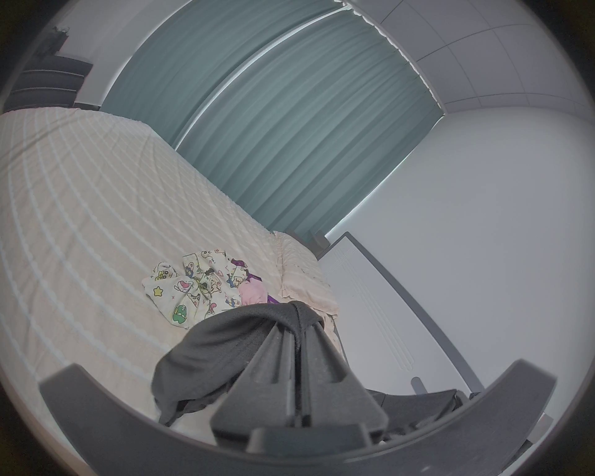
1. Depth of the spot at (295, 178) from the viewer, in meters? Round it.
1.52
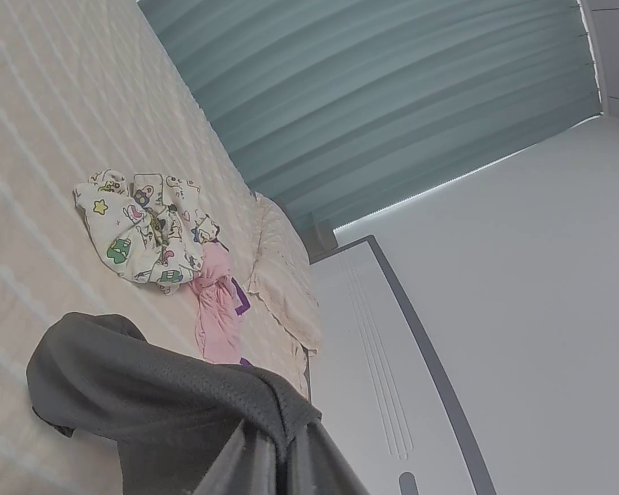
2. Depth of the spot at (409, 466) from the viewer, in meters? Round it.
0.61
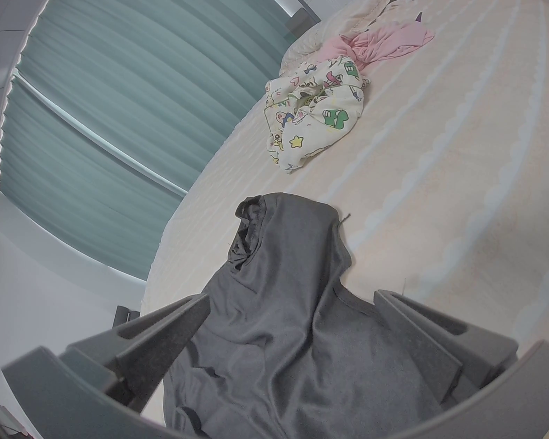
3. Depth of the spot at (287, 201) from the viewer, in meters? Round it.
0.26
